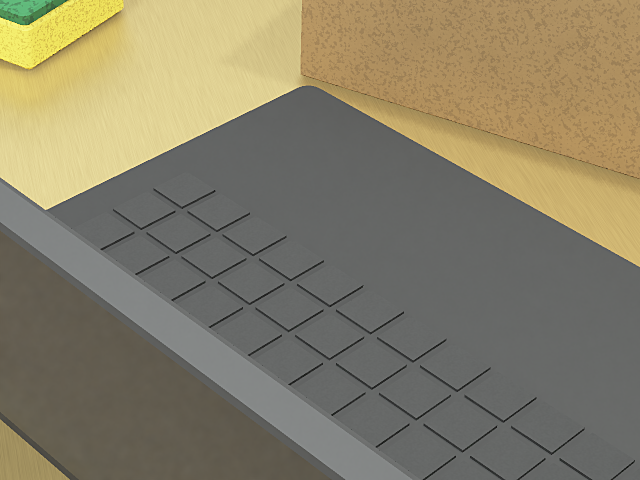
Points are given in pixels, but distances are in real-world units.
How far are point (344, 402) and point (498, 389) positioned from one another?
4.9 cm

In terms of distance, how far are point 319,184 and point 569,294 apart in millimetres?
105

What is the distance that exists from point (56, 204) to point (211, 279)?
0.281 feet

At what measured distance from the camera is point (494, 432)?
1.588 ft

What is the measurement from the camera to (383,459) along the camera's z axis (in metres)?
0.234

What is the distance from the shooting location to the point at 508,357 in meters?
0.512

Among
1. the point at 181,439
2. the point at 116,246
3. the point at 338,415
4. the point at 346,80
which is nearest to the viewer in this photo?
the point at 181,439

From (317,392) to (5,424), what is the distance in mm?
99

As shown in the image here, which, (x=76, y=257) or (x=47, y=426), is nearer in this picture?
(x=76, y=257)

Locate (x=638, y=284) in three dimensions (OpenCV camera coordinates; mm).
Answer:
(110, 15, 545)

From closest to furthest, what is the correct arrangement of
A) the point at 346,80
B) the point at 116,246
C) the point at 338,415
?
the point at 338,415, the point at 116,246, the point at 346,80

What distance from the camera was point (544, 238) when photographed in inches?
22.22

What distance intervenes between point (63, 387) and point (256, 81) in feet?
1.063

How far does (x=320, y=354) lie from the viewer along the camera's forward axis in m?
0.511

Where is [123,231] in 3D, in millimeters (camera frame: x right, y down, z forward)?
(-69, -3, 559)

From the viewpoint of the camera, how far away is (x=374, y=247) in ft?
1.829

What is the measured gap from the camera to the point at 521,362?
0.510m

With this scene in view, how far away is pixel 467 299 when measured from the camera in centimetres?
53.5

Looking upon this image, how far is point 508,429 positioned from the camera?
0.485 m

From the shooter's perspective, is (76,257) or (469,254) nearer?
(76,257)

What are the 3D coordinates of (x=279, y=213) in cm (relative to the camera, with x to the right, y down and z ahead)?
(-1.5, -1.0, 57.2)

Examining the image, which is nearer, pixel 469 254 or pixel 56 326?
pixel 56 326

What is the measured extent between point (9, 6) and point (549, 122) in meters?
0.228
